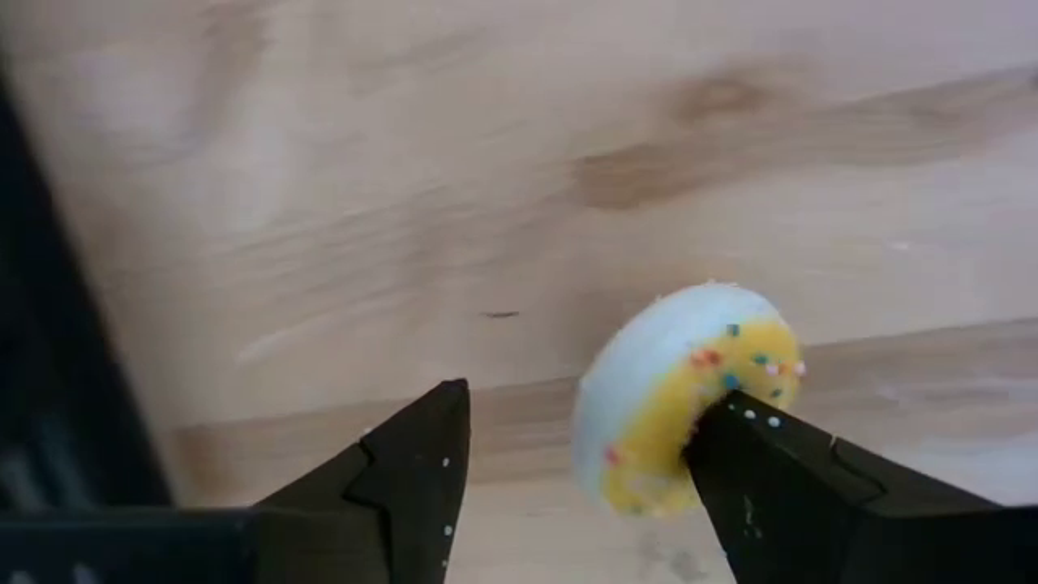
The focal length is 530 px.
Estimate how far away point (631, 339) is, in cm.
9.6
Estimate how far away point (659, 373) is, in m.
0.091
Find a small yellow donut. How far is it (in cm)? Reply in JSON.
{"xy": [704, 346], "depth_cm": 9.2}
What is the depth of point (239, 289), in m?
0.123
